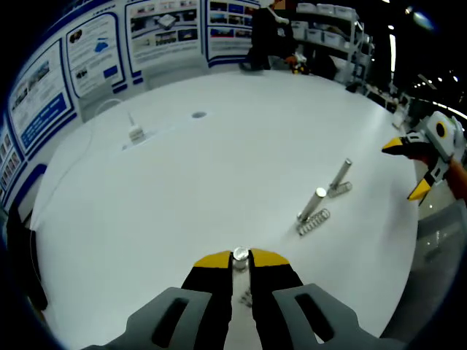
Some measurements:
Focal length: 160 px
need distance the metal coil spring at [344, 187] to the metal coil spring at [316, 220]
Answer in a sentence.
Going straight from the metal coil spring at [344, 187] to the metal coil spring at [316, 220] covers 9.1cm.
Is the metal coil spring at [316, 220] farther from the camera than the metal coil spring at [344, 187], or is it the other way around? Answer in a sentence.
Comparing how far the metal coil spring at [316, 220] and the metal coil spring at [344, 187] are from the camera, the farther is the metal coil spring at [344, 187].
